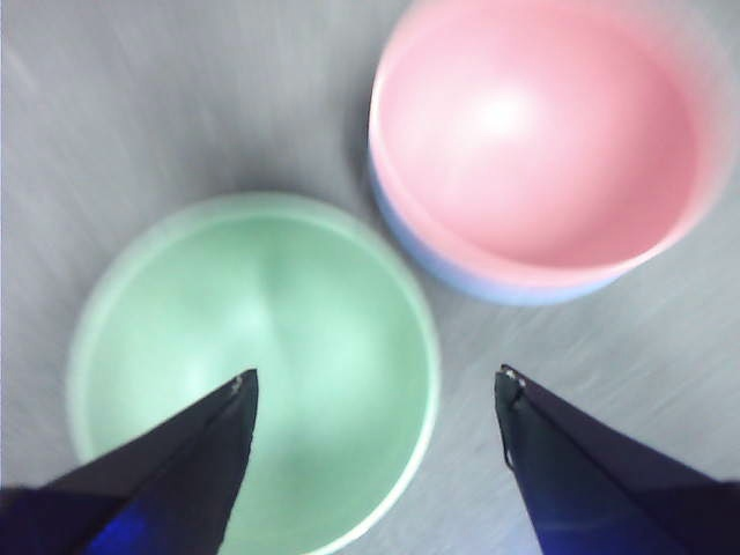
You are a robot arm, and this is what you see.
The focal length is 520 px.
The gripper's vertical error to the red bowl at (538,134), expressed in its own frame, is 0.043 m up.
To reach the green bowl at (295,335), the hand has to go left.
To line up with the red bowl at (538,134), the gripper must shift right.
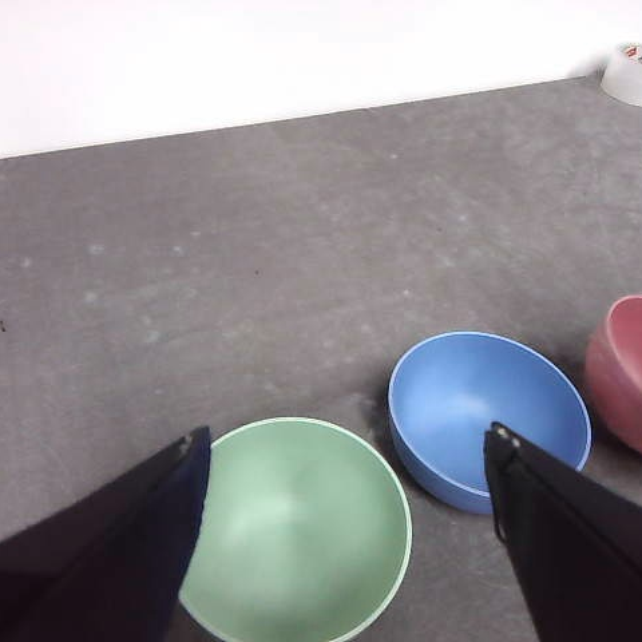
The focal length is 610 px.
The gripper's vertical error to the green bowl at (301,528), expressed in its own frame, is 0.220 m down.
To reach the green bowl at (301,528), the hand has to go left.
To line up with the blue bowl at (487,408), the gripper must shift right.
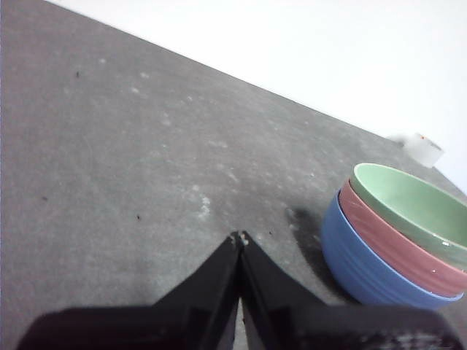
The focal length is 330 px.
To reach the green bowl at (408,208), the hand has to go right.
